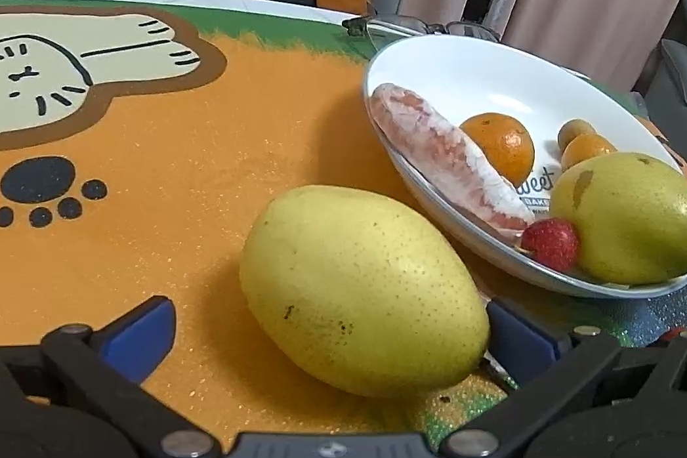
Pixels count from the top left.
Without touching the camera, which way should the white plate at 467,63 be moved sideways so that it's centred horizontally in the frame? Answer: left
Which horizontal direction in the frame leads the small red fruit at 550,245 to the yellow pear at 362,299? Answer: left
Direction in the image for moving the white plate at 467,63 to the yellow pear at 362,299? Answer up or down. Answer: down
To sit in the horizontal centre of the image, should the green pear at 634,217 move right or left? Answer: left
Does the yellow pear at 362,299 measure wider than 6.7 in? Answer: nope
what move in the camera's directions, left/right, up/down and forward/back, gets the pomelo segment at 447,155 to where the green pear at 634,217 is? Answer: right 3.1 in, down 1.0 in and back 0.5 in
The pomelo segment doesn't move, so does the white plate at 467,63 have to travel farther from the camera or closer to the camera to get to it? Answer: closer
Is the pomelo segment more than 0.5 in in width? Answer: yep
